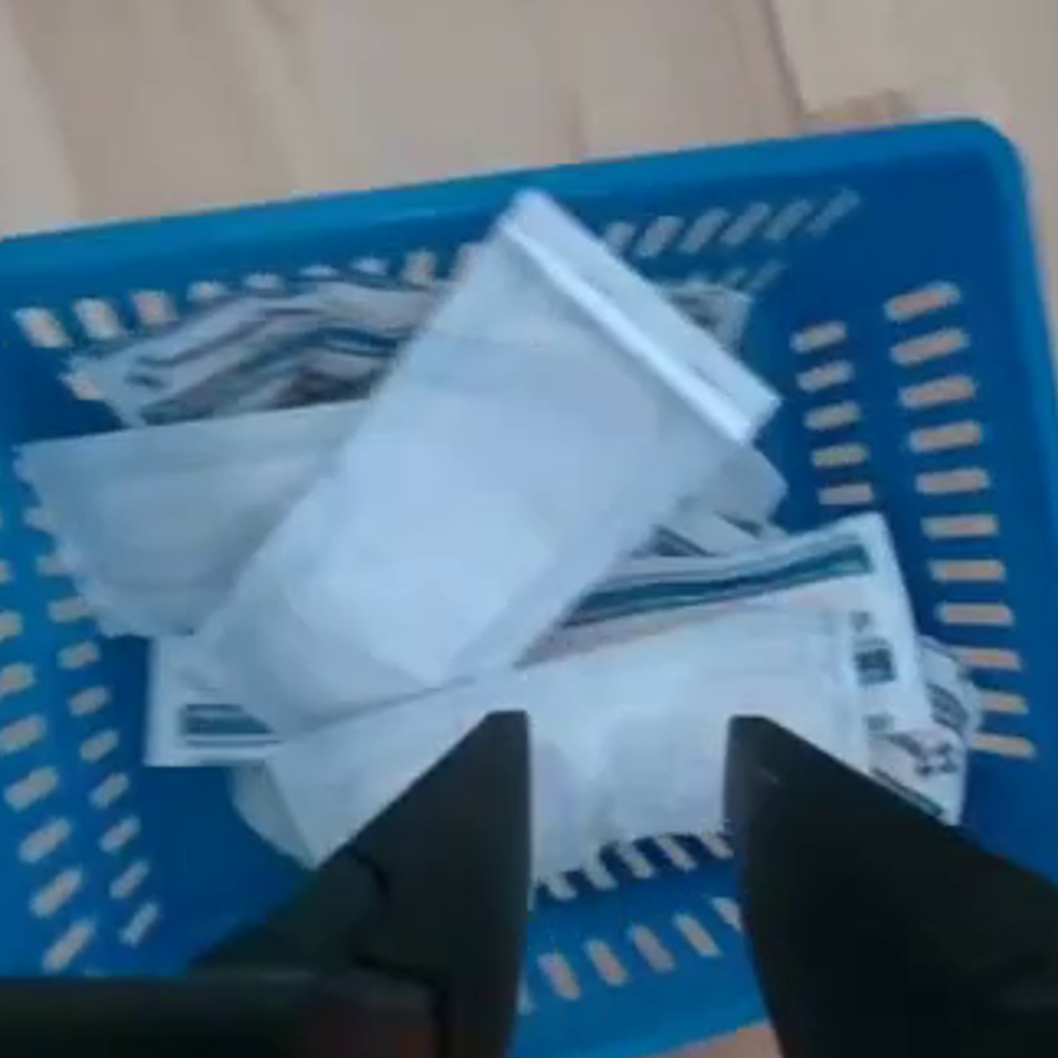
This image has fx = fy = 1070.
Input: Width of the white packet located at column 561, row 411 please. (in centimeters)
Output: I'd say 3.6 cm.
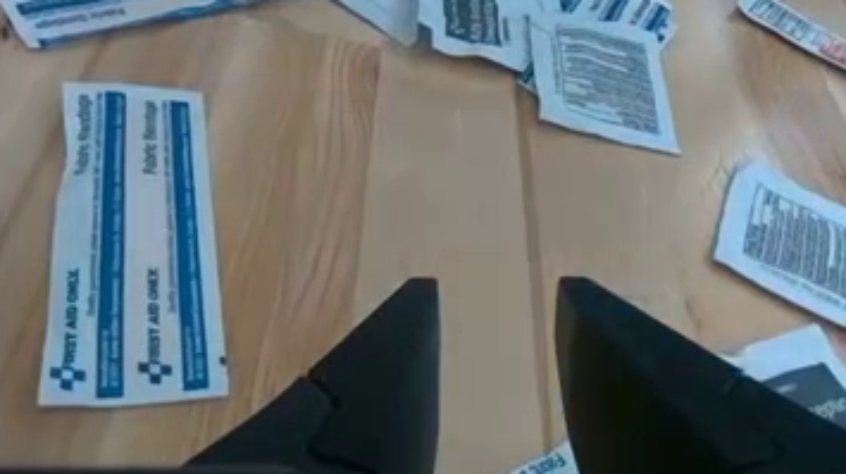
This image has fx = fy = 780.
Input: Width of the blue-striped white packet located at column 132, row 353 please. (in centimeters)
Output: I'd say 3.4 cm.
